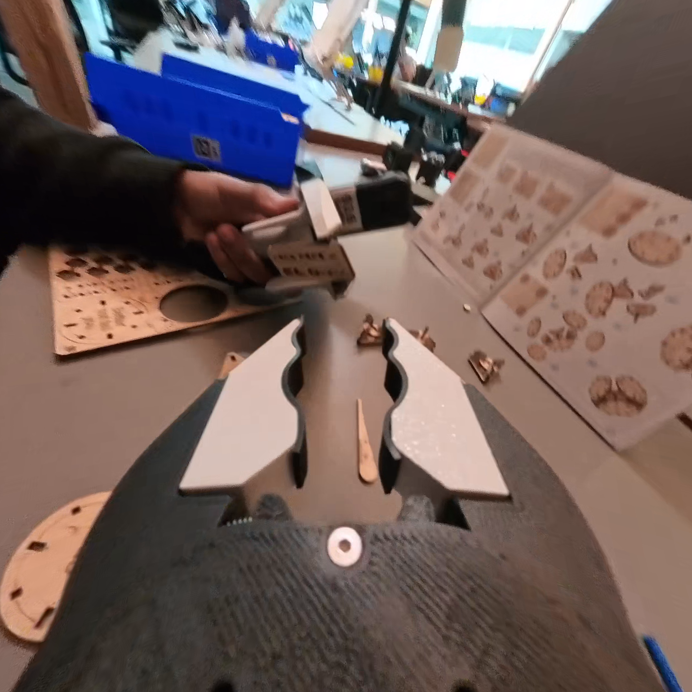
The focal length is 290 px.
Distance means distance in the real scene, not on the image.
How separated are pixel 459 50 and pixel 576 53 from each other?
253.8 centimetres

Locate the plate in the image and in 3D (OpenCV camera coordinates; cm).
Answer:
(310, 262), at (-1.9, -4.5, 15.7)

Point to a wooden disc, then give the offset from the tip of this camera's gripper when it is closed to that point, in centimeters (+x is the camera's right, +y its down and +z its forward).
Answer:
[41,562], offset (-13.0, 10.7, -2.9)

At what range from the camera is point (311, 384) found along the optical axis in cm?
22.4

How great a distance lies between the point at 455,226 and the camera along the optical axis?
1.301 ft

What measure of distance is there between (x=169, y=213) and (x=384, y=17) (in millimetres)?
6026

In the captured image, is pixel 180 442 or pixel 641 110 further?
pixel 641 110

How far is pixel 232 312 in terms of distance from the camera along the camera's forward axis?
0.248 metres

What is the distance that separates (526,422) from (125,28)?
452.8 centimetres

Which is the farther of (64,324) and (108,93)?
(108,93)

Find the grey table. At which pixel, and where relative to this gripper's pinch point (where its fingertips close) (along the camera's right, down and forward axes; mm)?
(112, 412), offset (-142, 55, 23)

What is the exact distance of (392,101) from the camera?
3056mm

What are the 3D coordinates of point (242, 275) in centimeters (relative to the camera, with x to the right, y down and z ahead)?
(-8.5, -5.7, 23.8)

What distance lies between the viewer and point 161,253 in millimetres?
283

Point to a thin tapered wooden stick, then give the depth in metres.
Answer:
(364, 441), 0.198 metres

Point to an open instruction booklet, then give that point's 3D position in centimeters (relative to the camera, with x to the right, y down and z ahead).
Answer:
(562, 281), at (21.4, -6.4, 28.7)

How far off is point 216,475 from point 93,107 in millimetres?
595

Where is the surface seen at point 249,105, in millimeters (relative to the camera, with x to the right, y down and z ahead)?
(-132, -331, 400)

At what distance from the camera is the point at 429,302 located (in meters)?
0.345

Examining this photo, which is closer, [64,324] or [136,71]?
[64,324]

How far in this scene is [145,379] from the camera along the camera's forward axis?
0.196 meters

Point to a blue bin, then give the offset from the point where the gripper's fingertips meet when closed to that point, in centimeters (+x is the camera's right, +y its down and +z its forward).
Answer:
[194, 119], offset (-21.6, -30.9, 26.2)

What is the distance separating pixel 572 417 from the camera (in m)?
0.265
